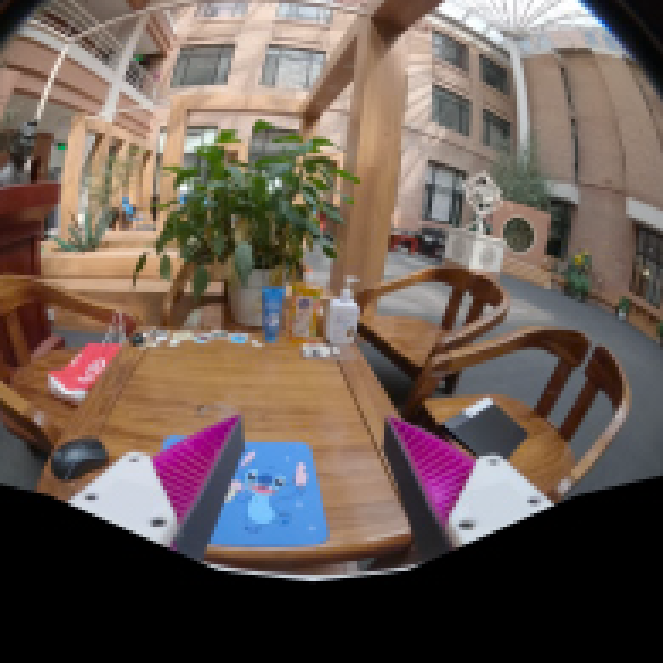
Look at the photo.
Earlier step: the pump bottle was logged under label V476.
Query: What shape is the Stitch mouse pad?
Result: Rectangular with rounded corners
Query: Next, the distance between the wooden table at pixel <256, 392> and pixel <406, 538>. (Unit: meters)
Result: A string stretched from the wooden table at pixel <256, 392> to pixel <406, 538> would measure 0.42 m.
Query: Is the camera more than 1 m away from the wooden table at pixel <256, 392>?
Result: nope
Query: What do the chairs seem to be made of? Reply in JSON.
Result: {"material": "wood"}
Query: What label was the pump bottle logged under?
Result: V476
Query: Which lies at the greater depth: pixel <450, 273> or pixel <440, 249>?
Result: Of pixel <450, 273> and pixel <440, 249>, the one farther from the camera is pixel <440, 249>.
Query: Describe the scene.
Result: A table with chairs around it stands in a bright, tall indoor courtyard with brick-coloured walls and windows. On it are a cartoon mouse pad, a black computer mouse, several bottles and a row of small items, with a large leafy plant behind. Two gripper jaws with magenta inner surfaces reach in from the bottom.
